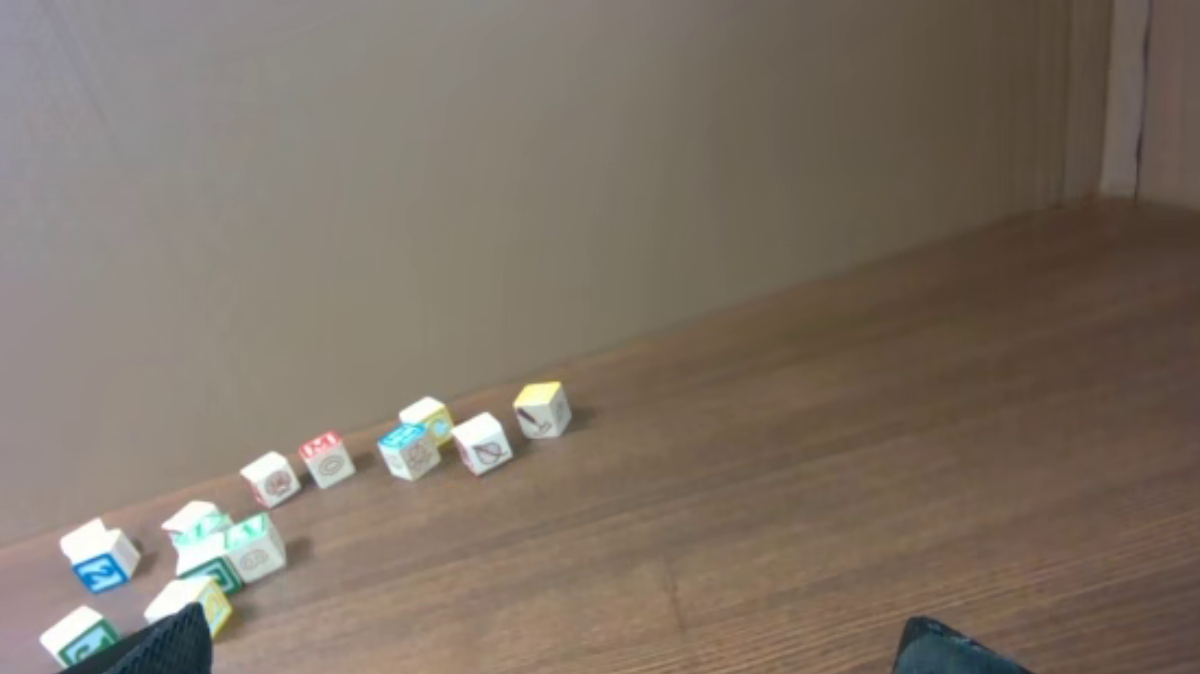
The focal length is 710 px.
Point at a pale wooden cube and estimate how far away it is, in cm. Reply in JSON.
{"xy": [483, 448], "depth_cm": 50.7}
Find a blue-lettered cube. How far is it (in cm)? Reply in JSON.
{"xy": [101, 552], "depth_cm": 51.8}
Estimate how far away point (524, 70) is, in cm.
53.6
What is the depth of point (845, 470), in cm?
39.5
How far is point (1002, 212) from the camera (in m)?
0.621
